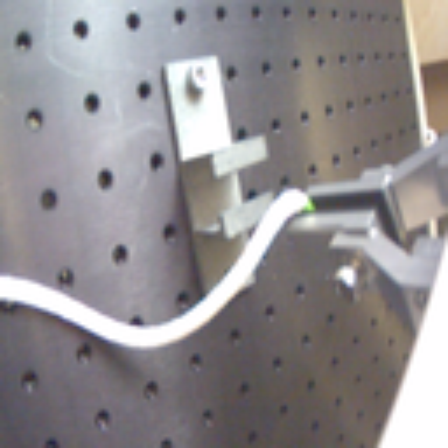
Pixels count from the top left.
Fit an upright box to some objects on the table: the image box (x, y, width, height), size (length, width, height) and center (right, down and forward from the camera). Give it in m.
- silver metal bracket: [164, 56, 109, 238]; [0.077, 0.029, 0.028]; [-0.001, -0.018, 0.157] m

